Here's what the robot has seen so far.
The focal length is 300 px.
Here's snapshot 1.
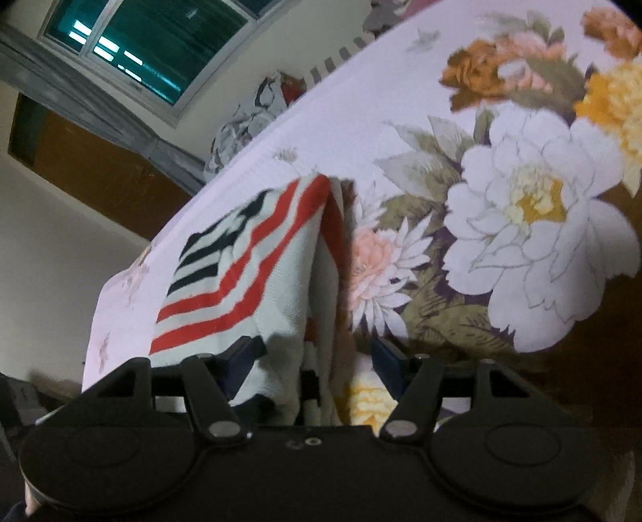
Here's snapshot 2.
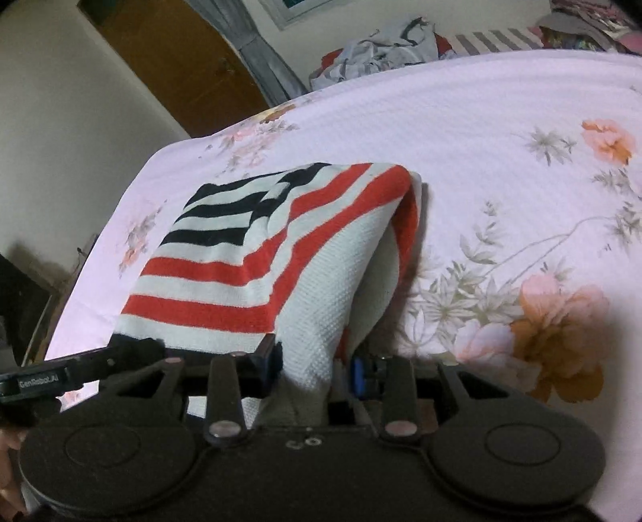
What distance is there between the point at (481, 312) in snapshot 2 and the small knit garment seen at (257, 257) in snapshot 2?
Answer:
0.14 meters
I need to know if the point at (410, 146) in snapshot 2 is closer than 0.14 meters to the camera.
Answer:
No
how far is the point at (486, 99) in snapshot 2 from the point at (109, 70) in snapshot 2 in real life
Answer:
2.72 meters
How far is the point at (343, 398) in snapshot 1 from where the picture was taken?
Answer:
0.16 meters
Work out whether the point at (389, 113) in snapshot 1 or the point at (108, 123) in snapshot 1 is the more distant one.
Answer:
The point at (108, 123) in snapshot 1
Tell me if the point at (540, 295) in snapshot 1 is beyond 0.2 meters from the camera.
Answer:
No
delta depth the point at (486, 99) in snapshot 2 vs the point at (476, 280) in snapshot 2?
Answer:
0.08 meters
